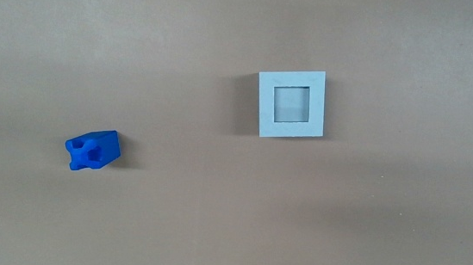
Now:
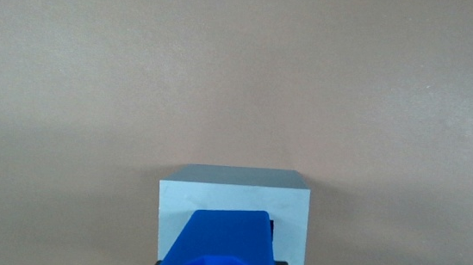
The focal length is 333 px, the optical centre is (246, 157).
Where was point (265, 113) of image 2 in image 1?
[296, 42]
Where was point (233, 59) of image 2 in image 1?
[279, 14]
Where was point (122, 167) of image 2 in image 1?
[223, 76]
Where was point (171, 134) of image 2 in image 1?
[248, 57]
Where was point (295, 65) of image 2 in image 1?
[311, 15]
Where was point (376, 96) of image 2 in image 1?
[353, 29]
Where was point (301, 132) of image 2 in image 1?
[316, 51]
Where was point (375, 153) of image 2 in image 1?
[354, 59]
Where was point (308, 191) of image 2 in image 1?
[323, 71]
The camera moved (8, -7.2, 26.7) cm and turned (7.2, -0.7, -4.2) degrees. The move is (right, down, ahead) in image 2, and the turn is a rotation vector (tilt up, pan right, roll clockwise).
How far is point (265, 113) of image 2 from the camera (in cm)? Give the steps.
In image 1: (296, 42)
Lens distortion: small
Without the rotation = (296, 42) rotated by (-7.2, 0.7, 4.2) degrees = (305, 91)
Disparity in x = 305 - 265 = 40 px
Pixels from centre = 305 - 246 = 59 px
Depth = (focal length * move right - pixels from centre * move ahead) / disparity = (333 * 8 - 59 * 26.7) / 40 = (2664 - 1575.3) / 40 = 1088.7 / 40 = 27.2 cm
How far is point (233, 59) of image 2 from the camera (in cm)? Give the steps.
In image 1: (279, 14)
Lens distortion: small
Without the rotation = (279, 14) rotated by (-7.2, 0.7, 4.2) degrees = (290, 64)
Disparity in x = 290 - 233 = 57 px
Pixels from centre = 290 - 246 = 44 px
Depth = (focal length * move right - pixels from centre * move ahead) / disparity = (333 * 8 - 44 * 26.7) / 57 = (2664 - 1174.8) / 57 = 1489.2 / 57 = 26.1 cm
